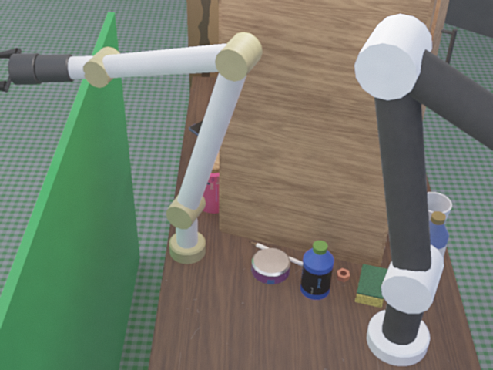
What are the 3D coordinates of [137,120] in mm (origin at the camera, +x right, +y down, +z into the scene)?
(-533, -315, 3475)

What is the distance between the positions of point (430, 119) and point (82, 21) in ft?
7.016

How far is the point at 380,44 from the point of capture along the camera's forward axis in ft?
3.323

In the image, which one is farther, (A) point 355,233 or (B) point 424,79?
(A) point 355,233

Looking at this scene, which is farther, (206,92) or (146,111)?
(146,111)

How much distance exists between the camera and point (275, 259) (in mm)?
1564

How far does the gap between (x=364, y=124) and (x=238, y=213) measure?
1.293 ft

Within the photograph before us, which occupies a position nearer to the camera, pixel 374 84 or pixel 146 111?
pixel 374 84

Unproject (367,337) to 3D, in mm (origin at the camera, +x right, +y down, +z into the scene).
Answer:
(244, 306, 1429)

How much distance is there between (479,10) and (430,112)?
0.992 metres

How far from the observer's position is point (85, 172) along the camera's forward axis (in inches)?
70.17

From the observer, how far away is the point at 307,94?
1372mm

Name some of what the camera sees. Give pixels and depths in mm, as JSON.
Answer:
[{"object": "can", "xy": [270, 266], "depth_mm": 1547}, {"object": "bottle", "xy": [316, 271], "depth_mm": 1467}]

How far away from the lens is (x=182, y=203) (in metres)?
1.499

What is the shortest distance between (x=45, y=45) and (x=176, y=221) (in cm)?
283.1

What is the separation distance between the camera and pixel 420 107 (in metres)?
1.100

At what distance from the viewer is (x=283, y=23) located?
129.5cm

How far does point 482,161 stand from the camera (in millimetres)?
3283
